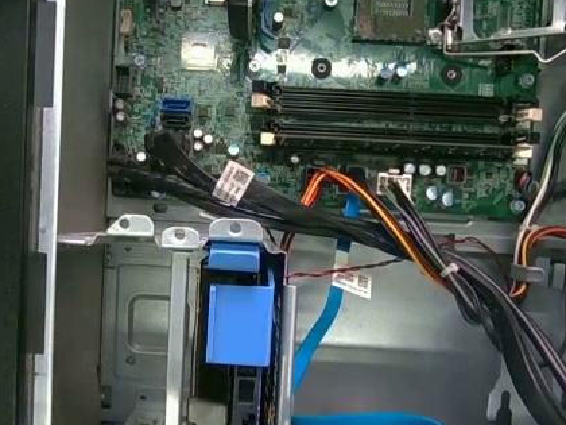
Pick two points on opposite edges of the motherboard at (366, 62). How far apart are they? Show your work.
Actual size ≈ 24.6 cm
Endpoints: (115, 51), (537, 70)
Size in pixels = √((537 − 115)² + (70 − 51)²) = 422 px
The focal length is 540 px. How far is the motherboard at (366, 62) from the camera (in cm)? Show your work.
Depth = focal length × actual size ÷ size in pixels = 540 × 24.6 ÷ 422 = 31.5 cm
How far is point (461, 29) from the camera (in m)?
0.304
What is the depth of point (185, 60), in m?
0.312
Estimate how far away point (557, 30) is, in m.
0.284
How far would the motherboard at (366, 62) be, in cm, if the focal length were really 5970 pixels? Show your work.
Depth = focal length × actual size ÷ size in pixels = 5970 × 24.6 ÷ 422 = 348.0 cm
